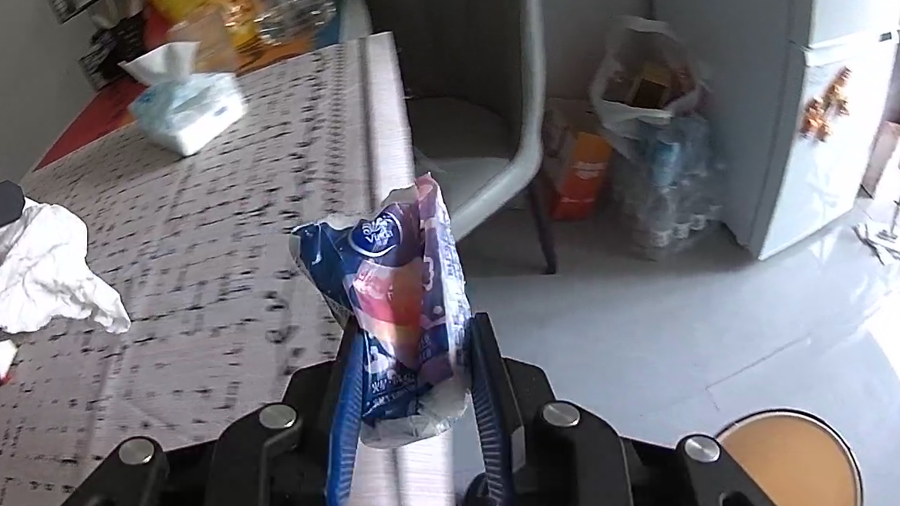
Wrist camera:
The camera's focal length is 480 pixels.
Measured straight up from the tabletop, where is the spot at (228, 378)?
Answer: Approximately 0.0 cm.
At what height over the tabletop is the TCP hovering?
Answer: Approximately 8.5 cm.
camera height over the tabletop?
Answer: Approximately 19.4 cm.
